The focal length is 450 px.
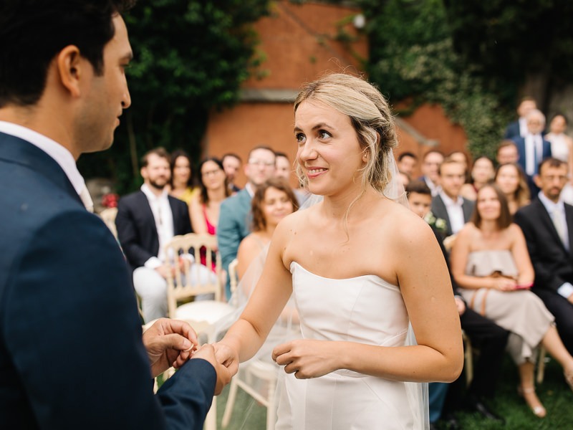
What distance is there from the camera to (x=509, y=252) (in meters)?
4.16

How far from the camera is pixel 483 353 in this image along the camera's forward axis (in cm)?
380

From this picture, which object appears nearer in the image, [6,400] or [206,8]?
[6,400]

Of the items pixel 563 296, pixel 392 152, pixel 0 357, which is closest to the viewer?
pixel 0 357

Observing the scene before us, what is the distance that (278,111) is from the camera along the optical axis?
13.7 metres

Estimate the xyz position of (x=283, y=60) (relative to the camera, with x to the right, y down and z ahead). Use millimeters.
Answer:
(-80, -4790, 14007)

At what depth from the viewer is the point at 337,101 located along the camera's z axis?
65.5 inches

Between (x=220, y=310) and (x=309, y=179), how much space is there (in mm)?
2867

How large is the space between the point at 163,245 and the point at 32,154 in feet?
15.2

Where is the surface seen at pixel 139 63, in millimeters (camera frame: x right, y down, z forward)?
(-3570, -3673, 10911)

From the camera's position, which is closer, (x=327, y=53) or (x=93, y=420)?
(x=93, y=420)

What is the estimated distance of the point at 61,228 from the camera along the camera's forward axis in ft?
2.68

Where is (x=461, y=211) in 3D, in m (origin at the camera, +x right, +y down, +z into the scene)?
(2.08, -0.05, 5.38)

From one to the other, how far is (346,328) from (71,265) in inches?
46.7

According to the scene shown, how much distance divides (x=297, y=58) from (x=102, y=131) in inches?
552

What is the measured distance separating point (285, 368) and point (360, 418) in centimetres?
48

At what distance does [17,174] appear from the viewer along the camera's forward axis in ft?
2.92

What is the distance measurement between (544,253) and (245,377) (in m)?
3.34

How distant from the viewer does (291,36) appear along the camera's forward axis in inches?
552

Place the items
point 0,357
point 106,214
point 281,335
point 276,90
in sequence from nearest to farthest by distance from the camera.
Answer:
point 0,357 < point 281,335 < point 106,214 < point 276,90

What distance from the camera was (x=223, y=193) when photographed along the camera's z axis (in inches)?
236

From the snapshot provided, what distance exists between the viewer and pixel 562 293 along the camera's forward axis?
13.8ft
